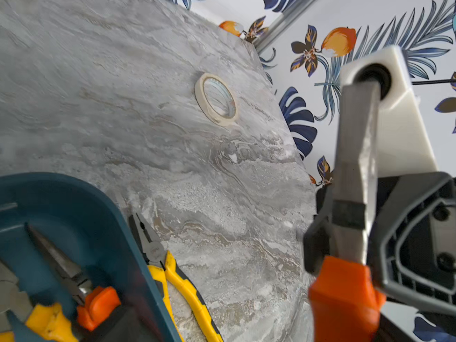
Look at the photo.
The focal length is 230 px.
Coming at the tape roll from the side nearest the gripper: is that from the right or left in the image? right
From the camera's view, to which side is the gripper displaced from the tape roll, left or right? right
